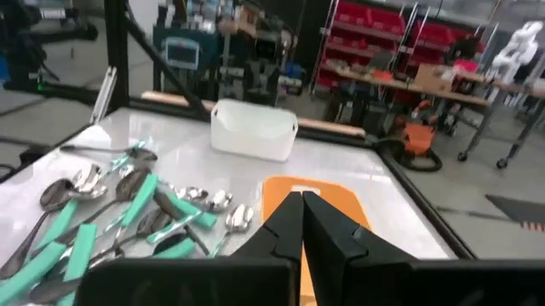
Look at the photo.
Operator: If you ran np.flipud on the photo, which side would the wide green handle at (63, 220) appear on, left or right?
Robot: left
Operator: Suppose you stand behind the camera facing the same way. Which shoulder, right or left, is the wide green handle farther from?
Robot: right
